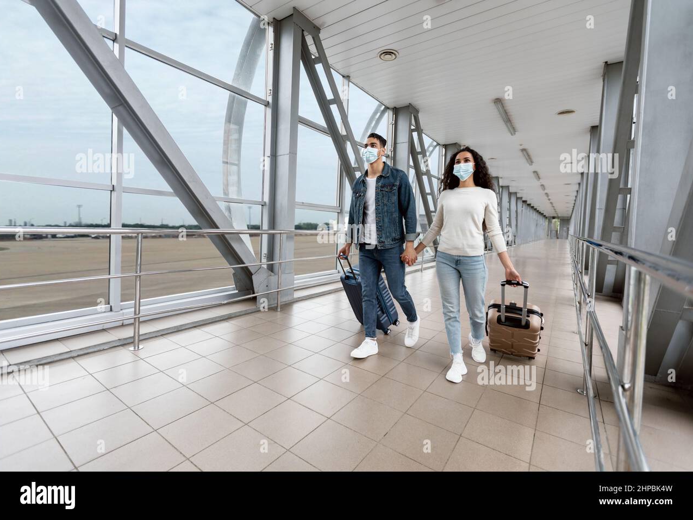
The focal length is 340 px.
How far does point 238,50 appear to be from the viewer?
4.29 meters

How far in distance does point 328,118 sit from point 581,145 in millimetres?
7995

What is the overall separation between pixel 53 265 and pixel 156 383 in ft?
39.5

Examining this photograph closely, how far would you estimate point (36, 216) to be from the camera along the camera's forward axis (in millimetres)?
2782

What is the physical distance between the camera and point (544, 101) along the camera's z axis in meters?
6.41

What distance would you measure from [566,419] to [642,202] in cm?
147

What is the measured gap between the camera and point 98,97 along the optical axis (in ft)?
9.87

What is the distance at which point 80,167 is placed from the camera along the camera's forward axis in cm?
293

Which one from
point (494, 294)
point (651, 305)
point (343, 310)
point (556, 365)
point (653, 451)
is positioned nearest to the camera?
point (653, 451)

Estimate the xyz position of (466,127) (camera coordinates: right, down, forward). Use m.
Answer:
(2.96, -3.27, 8.28)

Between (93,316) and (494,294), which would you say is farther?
(494,294)

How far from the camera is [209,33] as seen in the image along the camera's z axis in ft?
12.8

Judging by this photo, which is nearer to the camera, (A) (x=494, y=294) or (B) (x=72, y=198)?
(B) (x=72, y=198)

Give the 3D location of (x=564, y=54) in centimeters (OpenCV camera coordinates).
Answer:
(312, -294, 482)

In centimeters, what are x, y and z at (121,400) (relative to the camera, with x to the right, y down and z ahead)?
(-126, 78, 188)

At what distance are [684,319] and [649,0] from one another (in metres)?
2.07

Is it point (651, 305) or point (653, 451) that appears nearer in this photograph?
point (653, 451)

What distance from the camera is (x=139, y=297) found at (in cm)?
260

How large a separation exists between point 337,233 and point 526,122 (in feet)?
18.1

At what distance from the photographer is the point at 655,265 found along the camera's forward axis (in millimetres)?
710

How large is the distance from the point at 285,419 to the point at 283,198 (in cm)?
317

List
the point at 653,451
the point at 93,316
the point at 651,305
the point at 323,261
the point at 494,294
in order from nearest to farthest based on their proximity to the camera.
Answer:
the point at 653,451
the point at 651,305
the point at 93,316
the point at 494,294
the point at 323,261

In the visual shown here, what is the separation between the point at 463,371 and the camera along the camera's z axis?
2.26m
